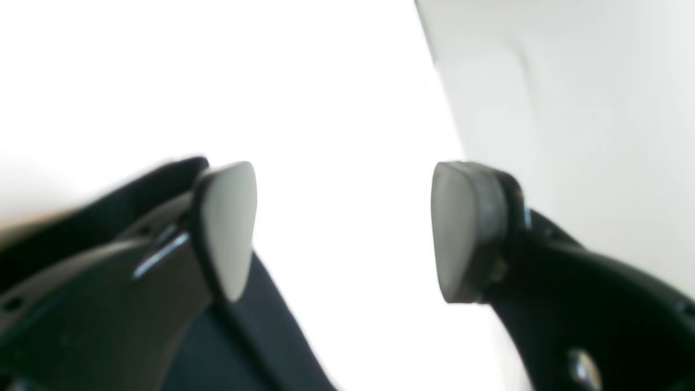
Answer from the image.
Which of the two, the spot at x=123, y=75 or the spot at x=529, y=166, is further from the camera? spot at x=529, y=166
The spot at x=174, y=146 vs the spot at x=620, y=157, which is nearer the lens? spot at x=174, y=146
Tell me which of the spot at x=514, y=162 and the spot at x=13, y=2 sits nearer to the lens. spot at x=13, y=2
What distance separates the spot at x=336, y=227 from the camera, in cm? 27.1
